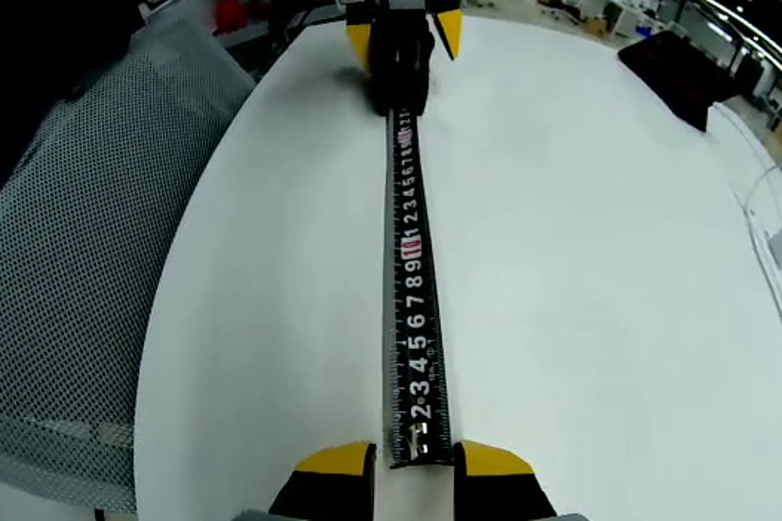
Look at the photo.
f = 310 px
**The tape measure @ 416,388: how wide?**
2.4 cm

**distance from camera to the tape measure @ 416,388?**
12.7 cm

